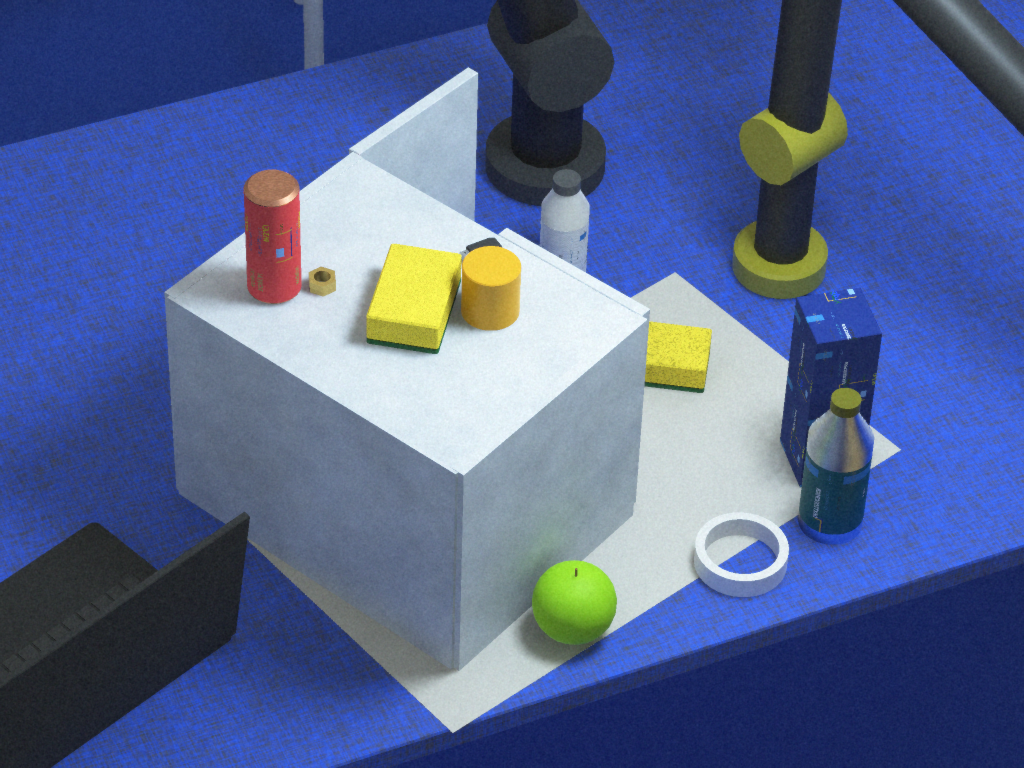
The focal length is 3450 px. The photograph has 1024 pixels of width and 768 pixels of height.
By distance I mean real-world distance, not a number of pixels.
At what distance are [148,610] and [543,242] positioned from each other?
752 mm

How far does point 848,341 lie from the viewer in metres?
3.454

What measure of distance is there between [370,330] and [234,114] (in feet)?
2.471

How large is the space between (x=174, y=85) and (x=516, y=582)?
79.38 inches

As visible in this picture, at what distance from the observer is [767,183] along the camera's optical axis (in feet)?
12.199

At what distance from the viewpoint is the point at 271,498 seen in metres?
3.445

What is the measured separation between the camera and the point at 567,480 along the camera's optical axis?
3390mm

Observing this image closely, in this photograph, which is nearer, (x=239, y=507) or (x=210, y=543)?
(x=210, y=543)

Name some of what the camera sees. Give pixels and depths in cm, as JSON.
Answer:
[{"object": "sponge", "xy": [414, 298], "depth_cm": 332.2}]

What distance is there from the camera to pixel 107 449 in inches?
141.89

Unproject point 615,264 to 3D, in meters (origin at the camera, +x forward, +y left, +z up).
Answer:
(3.829, -0.115, 0.132)

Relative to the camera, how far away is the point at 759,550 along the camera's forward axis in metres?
3.526

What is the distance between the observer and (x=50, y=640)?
3.397 m

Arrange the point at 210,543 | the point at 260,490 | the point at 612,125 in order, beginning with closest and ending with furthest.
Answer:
1. the point at 210,543
2. the point at 260,490
3. the point at 612,125

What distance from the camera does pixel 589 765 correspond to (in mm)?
4319

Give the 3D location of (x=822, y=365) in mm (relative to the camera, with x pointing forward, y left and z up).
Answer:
(3469, -312, 19)

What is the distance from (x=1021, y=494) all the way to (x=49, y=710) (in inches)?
41.29

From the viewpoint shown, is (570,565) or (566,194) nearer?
(570,565)
